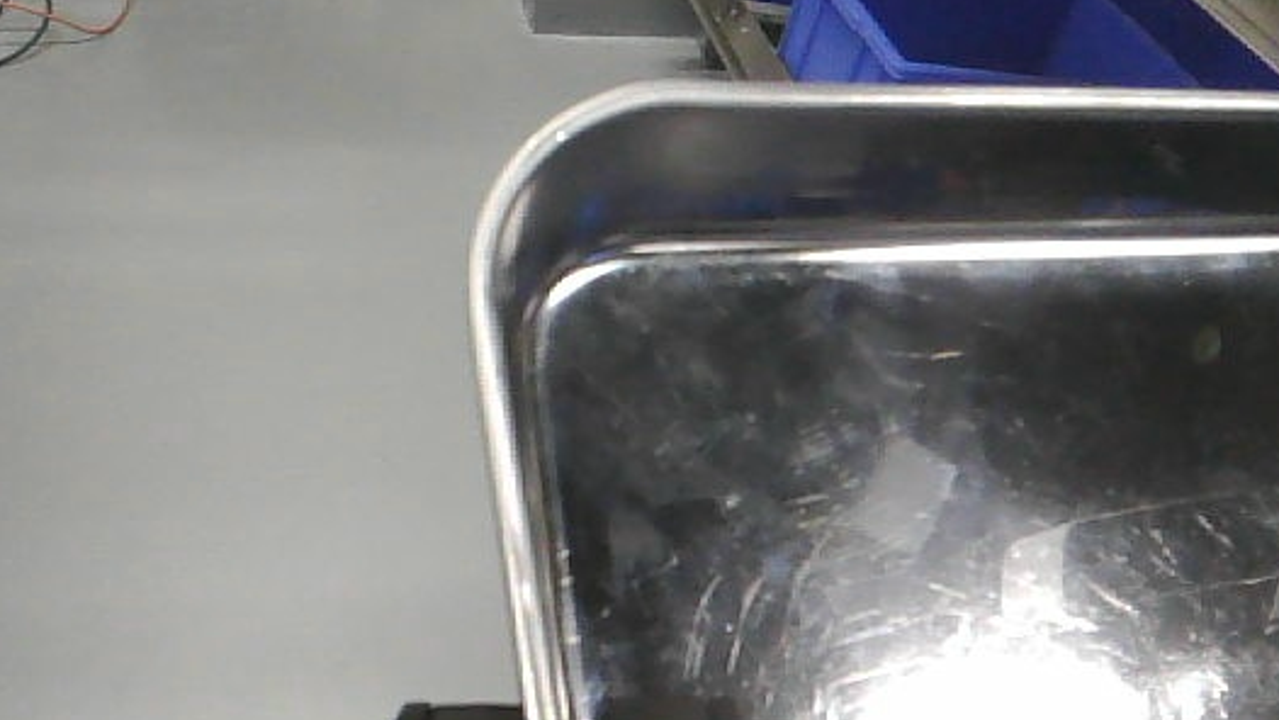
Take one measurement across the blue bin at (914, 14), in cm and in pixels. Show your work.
Physical size ≈ 48.7 cm
Opposite edges: (793, 8), (1138, 26)
Size in pixels = sqrt((1138 - 793)^2 + (26 - 8)^2) = 345 px
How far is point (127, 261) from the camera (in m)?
1.873
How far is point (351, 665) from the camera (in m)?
1.332
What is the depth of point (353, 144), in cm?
216.6
